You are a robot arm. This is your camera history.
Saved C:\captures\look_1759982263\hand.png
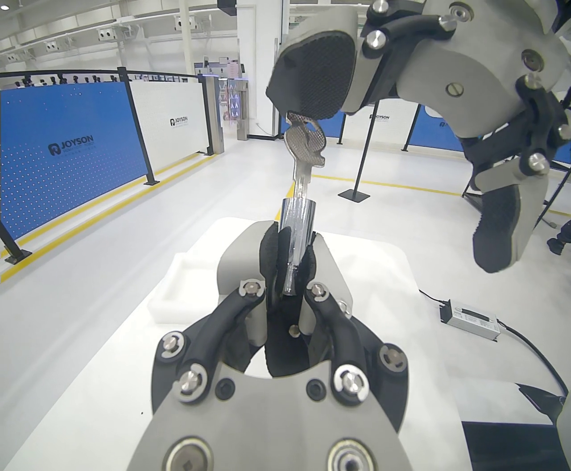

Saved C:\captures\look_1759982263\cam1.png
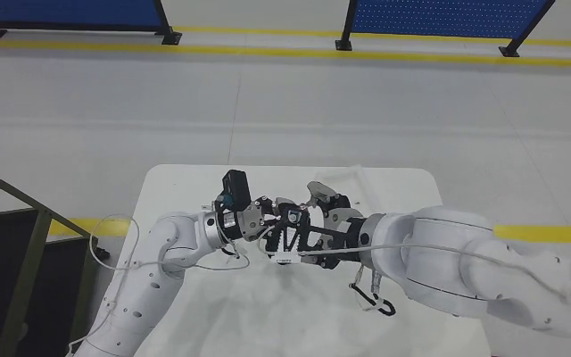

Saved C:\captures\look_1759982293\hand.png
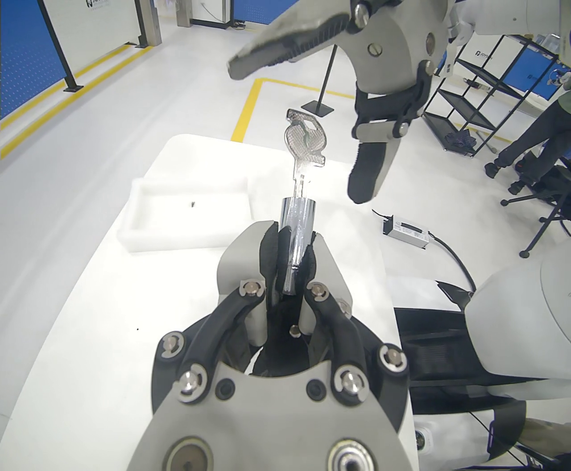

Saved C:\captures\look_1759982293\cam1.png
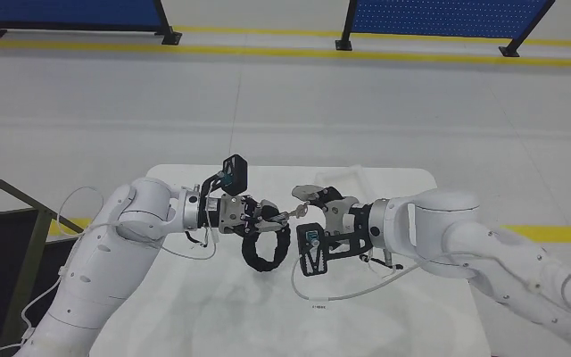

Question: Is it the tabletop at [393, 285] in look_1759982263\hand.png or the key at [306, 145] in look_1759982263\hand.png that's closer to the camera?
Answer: key

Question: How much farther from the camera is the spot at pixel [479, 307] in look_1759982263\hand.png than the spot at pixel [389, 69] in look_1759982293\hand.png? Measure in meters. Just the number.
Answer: 1.116

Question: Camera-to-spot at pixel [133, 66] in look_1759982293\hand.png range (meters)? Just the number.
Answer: 2.375

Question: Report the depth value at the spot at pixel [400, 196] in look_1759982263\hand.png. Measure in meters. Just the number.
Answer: 2.535

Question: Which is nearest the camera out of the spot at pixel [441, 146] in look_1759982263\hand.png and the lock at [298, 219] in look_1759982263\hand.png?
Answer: lock at [298, 219] in look_1759982263\hand.png

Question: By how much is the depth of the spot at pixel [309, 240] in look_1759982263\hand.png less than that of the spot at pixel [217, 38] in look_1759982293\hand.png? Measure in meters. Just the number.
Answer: 3.192

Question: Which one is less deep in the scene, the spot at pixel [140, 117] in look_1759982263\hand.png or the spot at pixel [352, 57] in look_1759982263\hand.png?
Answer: spot at pixel [352, 57] in look_1759982263\hand.png

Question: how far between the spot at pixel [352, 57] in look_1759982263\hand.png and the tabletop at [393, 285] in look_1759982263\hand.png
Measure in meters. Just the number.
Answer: 0.527

